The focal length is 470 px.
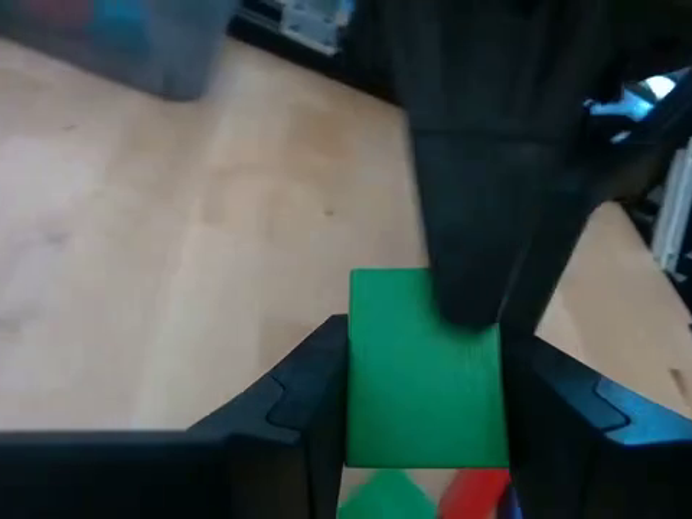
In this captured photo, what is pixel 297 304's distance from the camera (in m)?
0.25

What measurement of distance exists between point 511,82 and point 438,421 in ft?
0.20

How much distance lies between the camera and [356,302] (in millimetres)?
92

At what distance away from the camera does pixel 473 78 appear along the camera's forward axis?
3.36 inches

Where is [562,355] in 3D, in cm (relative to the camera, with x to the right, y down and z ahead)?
(3.9, 1.7, 8.1)

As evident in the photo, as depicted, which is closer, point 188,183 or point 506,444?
point 506,444

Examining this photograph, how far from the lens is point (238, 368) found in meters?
0.21

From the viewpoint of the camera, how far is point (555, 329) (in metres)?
0.33

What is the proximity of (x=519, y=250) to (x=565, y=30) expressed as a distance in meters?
0.04

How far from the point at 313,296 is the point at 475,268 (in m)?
0.18

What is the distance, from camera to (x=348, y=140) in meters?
0.38

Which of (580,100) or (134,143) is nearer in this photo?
(580,100)

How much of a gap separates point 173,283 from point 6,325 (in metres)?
0.07

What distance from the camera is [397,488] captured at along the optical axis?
0.601 ft

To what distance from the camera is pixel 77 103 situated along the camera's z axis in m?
0.28

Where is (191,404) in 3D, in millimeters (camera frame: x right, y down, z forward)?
(-62, 59, 192)

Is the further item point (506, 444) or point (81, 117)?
point (81, 117)

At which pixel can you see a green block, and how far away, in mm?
[424, 378], 84 mm
